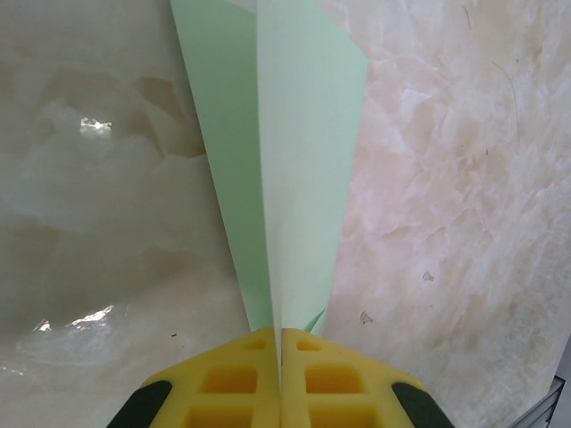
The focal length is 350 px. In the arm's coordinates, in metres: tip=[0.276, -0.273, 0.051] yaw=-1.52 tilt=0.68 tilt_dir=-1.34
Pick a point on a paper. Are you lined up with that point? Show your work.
Paper: pixel (312, 69)
Going straight down, the gripper lands at: (215, 287)
Error right in the picture ≈ 0.040 m
Error up in the picture ≈ 0.072 m
Picture right, in the arm's axes = (cos(yaw), sin(yaw)) = (cos(-1.52), sin(-1.52)) = (0.051, -0.999)
Picture up, in the arm's axes = (-sin(yaw), cos(yaw)) = (0.999, 0.051)
Move = error right × picture right + error up × picture up = 0.040 × (0.051, -0.999) + 0.072 × (0.999, 0.051) = (0.074, -0.036) m
New position = tip + move = (0.276, -0.273) + (0.074, -0.036) = (0.350, -0.309) m
Distance to move = √(0.074² + (-0.036)²) = 0.082 m
Lined up (within 0.02 m)? 0.082 ≥ 0.02, so no
